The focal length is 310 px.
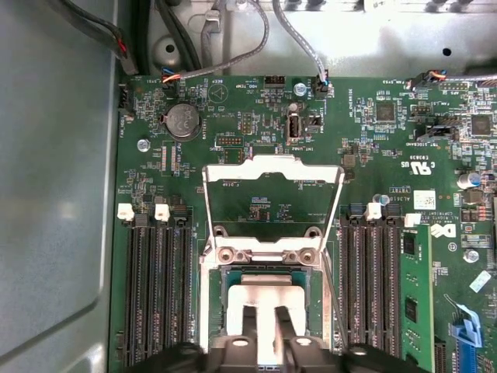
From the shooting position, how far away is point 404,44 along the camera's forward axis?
0.671 ft

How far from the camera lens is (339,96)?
0.19 m

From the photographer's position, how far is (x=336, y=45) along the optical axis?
8.08 inches

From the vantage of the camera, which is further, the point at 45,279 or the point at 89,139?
the point at 89,139

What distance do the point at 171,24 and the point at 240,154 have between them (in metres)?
0.10

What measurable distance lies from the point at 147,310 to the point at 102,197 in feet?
0.23

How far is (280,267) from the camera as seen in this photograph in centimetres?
17.5

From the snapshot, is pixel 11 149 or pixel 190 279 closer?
pixel 11 149

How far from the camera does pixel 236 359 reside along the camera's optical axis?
0.09 meters

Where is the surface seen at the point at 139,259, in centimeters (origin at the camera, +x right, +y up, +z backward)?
(-6.4, -4.1, -17.9)

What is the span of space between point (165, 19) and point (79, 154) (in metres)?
0.11

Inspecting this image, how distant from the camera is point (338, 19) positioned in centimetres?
20.7

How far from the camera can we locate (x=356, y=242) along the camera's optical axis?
0.581 feet

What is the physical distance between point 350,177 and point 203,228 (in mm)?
92

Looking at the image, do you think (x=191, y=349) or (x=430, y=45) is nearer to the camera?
(x=191, y=349)

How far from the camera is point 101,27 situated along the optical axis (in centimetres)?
15.2

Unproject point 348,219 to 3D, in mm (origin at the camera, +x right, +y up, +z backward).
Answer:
(56, -16, -172)
